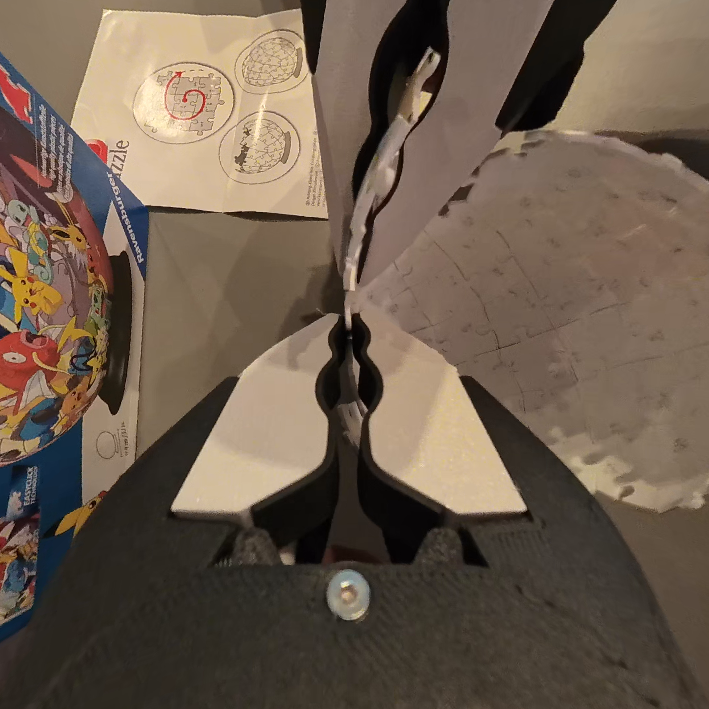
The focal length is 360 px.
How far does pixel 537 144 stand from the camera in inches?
4.17

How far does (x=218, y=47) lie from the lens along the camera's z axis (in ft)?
0.764

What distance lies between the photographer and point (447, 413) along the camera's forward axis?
8.4 centimetres

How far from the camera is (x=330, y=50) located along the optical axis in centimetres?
10.4

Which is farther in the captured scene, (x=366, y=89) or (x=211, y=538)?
(x=366, y=89)

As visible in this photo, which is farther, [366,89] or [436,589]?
[366,89]

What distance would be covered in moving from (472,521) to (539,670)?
0.070 ft

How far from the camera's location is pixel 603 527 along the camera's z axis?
0.204 ft

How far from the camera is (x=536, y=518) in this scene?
6.3 cm

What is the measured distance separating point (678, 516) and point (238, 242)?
10.52 inches

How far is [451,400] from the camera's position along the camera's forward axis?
0.087 meters

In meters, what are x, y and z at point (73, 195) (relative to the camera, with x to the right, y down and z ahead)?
(-0.119, -0.068, 0.149)

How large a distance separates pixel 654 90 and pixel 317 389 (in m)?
0.296

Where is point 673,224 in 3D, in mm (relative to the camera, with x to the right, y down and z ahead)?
(91, -37, 103)

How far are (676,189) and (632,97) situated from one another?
7.56 inches

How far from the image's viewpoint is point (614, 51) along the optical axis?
0.755 feet

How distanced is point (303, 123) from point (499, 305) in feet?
0.555

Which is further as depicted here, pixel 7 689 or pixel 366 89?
pixel 366 89

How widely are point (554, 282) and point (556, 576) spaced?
110 millimetres

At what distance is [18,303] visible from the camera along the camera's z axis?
122mm

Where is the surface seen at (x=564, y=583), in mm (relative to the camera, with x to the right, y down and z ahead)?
(31, 34, 55)
